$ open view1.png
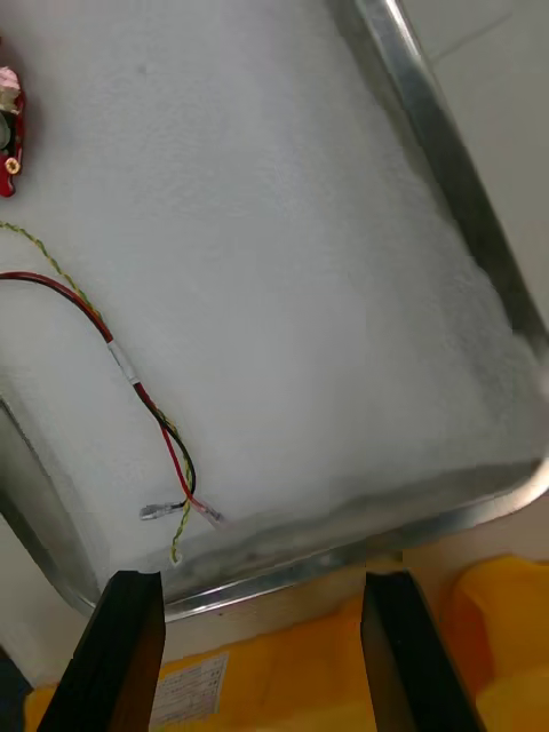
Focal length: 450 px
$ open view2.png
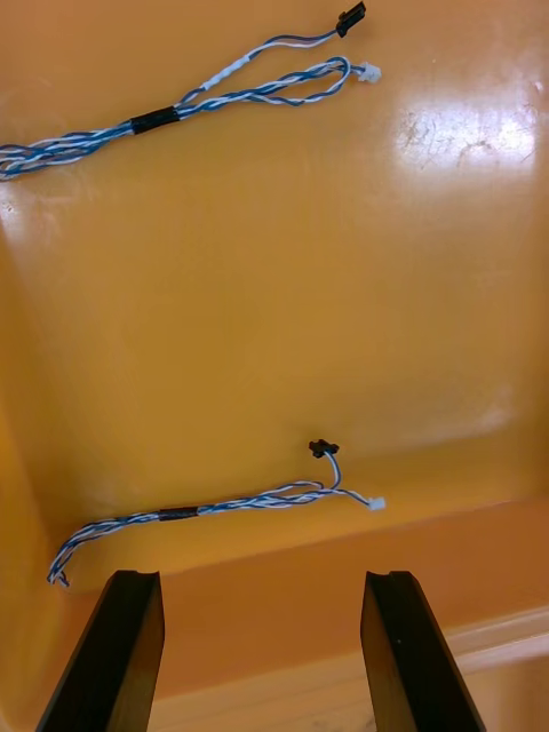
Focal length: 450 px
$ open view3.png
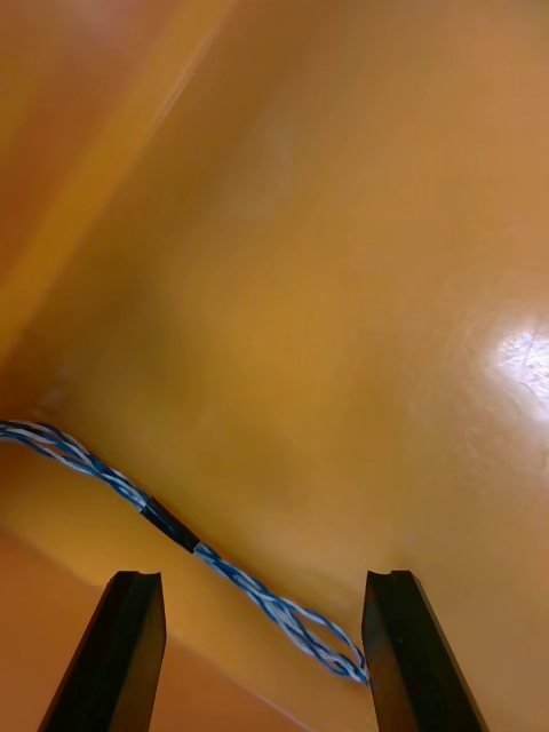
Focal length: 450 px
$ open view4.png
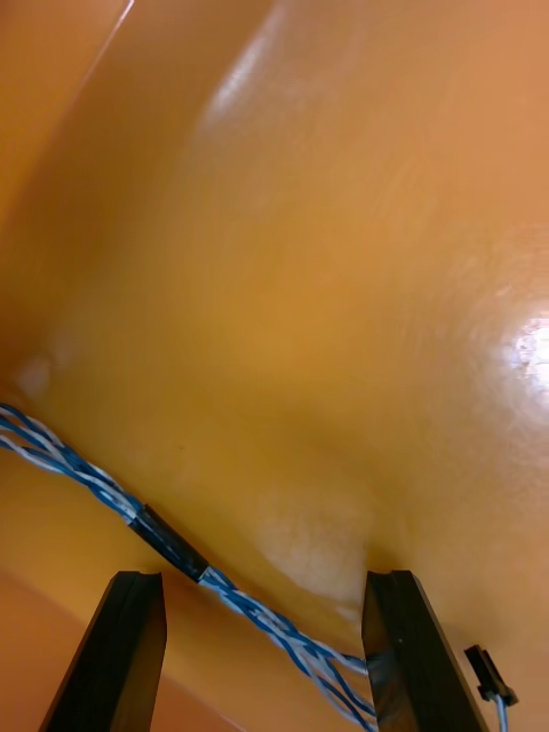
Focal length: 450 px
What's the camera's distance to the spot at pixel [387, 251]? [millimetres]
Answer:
Approximately 84 mm
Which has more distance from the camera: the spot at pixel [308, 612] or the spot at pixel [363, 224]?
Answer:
The spot at pixel [308, 612]
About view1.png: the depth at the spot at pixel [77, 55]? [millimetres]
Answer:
Approximately 183 mm
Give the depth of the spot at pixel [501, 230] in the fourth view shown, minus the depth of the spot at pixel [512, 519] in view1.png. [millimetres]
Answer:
-129 mm
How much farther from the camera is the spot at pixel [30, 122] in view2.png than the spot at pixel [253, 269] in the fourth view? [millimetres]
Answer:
84 mm
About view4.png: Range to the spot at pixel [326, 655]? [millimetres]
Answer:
Approximately 105 mm
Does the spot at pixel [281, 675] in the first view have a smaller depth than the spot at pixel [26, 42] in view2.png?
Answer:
No
